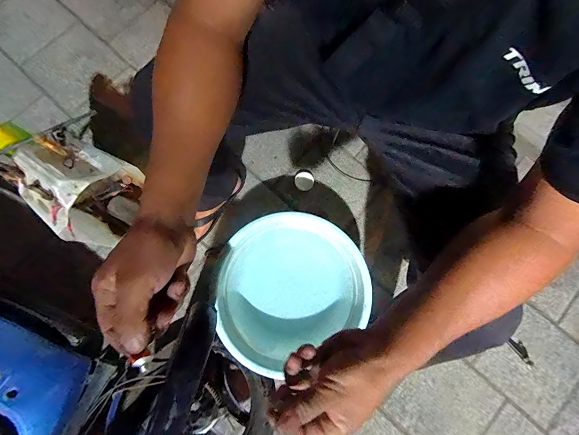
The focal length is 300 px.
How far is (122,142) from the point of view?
2.936 feet

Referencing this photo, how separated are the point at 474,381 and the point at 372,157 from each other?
680mm

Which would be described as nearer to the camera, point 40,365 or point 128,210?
point 40,365

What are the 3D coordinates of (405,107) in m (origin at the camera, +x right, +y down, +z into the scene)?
(0.159, -0.149, 0.405)

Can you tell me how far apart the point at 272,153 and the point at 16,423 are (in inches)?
32.48

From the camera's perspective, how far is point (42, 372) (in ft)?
2.02

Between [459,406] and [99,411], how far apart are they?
0.90 m

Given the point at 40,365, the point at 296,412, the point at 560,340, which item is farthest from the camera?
the point at 560,340

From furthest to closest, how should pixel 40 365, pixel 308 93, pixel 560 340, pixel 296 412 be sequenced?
pixel 560 340, pixel 40 365, pixel 308 93, pixel 296 412

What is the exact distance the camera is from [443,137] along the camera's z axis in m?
0.45

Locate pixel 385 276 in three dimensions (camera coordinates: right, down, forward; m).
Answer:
(0.274, 0.169, 0.852)

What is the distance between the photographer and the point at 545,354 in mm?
799

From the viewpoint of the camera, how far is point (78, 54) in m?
0.96

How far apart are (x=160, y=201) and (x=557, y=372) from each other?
3.557ft

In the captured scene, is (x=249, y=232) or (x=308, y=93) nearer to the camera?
(x=308, y=93)

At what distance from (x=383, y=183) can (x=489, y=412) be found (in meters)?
0.68

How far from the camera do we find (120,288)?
26.1 centimetres

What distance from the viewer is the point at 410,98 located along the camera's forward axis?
1.212ft

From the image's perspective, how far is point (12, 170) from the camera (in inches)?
22.91

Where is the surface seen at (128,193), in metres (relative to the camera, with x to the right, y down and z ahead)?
(-0.480, -0.070, 0.885)

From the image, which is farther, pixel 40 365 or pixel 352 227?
pixel 352 227

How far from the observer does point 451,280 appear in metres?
0.33

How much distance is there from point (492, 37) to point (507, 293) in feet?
0.81
